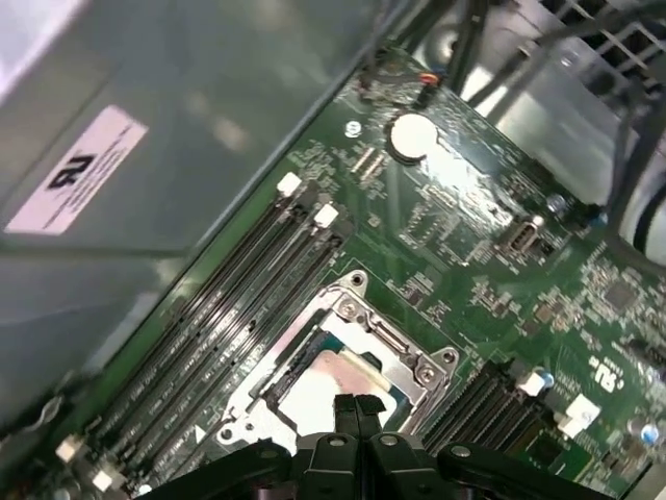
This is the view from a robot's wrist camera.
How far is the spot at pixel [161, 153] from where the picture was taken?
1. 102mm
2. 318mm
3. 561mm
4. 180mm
1
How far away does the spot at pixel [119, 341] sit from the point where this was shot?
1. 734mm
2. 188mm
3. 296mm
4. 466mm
2
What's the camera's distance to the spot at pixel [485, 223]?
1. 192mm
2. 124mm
1
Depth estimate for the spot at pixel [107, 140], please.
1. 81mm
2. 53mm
1
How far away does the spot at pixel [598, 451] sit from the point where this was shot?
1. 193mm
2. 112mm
1
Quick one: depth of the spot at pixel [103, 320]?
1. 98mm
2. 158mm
2
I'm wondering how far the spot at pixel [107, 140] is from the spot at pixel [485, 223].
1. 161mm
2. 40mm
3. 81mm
1
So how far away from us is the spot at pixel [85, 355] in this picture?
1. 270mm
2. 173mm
2
